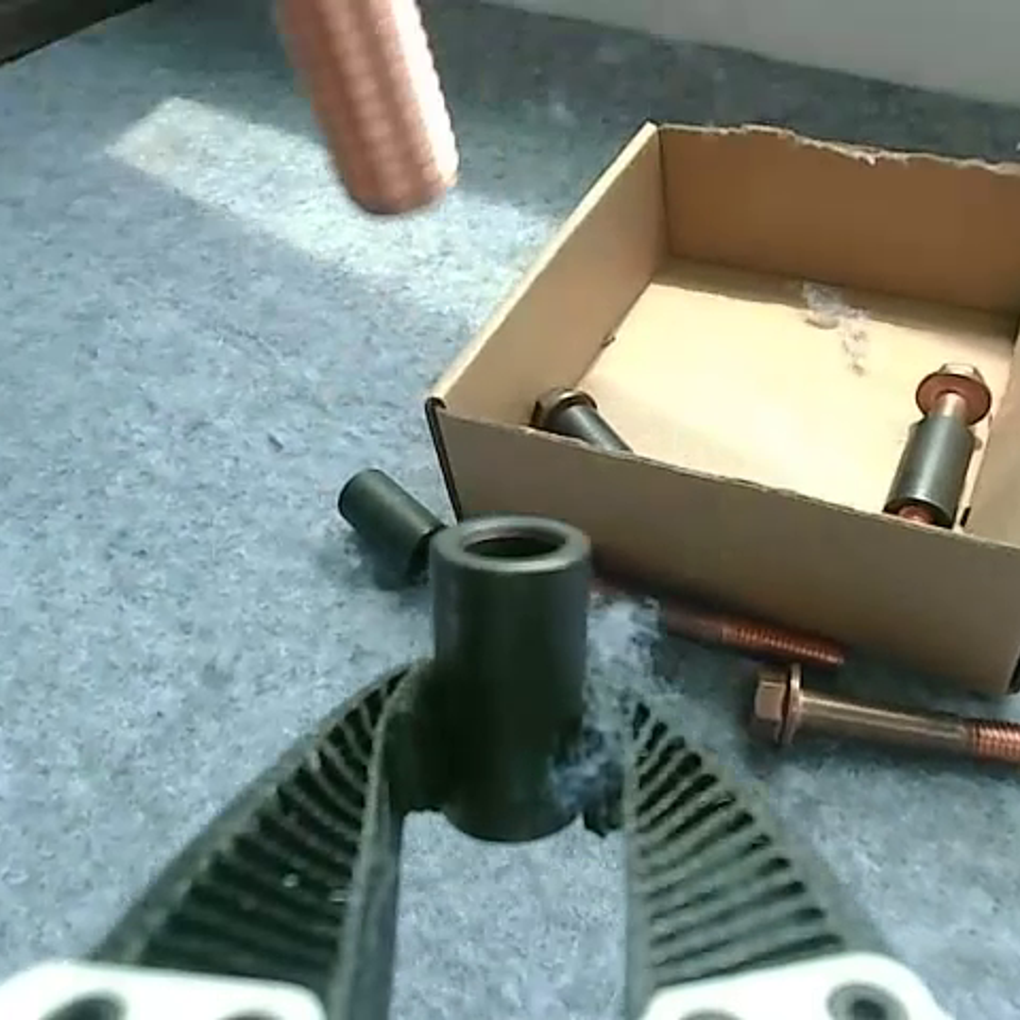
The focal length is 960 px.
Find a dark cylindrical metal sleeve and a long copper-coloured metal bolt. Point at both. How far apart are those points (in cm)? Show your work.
Dark cylindrical metal sleeve: at (508, 574), depth ≈ 10.2 cm
Long copper-coloured metal bolt: at (753, 638), depth ≈ 23.4 cm
Offset across the image ≈ 5.7 cm
Depth offset = 23.4 − 10.2 = 13.2 cm
Distance = √(offset across the image² + depth offset²) = √(5.7² + 13.2²) = 14.4 cm
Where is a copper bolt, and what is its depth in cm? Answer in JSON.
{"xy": [787, 710], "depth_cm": 21.2}
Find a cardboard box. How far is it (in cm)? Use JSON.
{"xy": [757, 383], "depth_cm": 30.6}
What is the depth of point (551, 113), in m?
0.461
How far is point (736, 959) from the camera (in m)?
0.081
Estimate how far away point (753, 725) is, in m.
0.217
